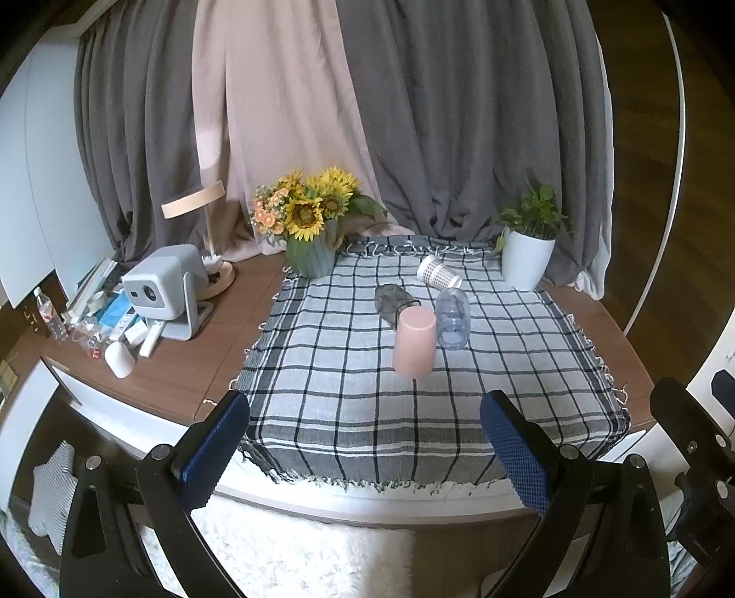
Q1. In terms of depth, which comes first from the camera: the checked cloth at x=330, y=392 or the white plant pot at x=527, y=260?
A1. The checked cloth

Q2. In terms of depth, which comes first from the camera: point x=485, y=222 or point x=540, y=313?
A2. Point x=540, y=313

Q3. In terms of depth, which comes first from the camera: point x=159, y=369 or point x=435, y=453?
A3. Point x=435, y=453

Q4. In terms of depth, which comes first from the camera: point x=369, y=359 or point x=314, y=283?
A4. Point x=369, y=359

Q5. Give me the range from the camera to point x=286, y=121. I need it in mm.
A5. 596 millimeters

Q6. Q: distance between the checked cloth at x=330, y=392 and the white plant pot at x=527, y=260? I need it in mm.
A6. 538 millimeters

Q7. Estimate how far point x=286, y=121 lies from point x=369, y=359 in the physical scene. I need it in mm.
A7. 627 millimeters

